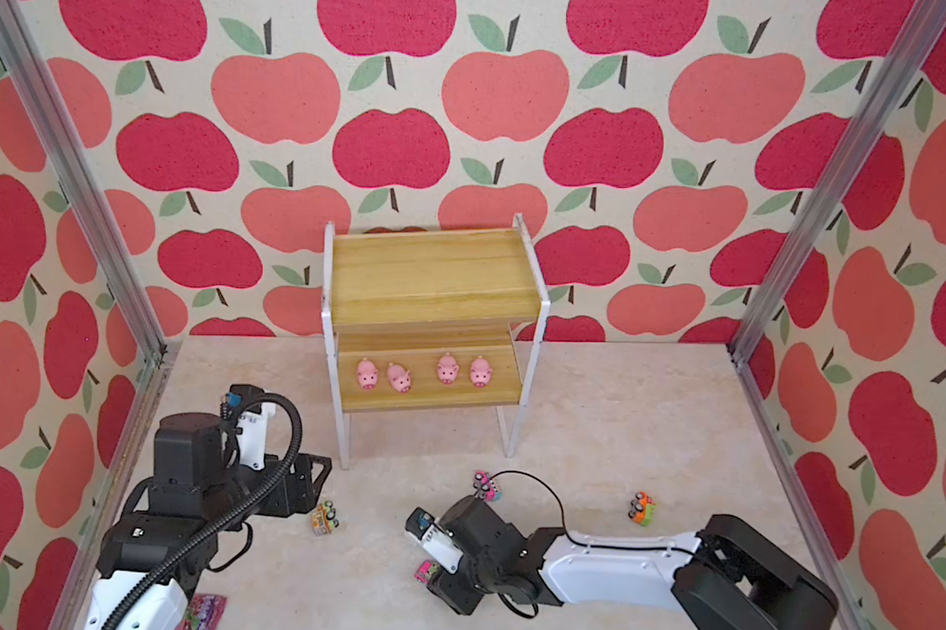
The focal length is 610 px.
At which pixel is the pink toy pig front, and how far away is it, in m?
(480, 370), 0.950 m
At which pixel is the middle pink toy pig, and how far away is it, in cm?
(400, 379), 93.6 cm
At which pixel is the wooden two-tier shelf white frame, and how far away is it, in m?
(416, 319), 0.802 m
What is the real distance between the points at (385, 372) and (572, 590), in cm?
45.0
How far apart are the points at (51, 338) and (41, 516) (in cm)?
26.5
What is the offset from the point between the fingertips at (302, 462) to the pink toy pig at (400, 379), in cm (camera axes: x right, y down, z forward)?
11.8, -11.2, 16.5
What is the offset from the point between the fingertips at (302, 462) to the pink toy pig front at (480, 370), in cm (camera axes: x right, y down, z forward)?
24.2, -12.6, 17.9
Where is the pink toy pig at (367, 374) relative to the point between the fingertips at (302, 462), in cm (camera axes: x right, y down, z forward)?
6.8, -11.9, 17.2
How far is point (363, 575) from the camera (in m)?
0.93
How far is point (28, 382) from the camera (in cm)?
90.7
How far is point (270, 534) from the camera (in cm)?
97.8
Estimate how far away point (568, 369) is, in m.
1.20
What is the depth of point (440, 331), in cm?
103.6
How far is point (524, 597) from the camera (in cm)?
68.2
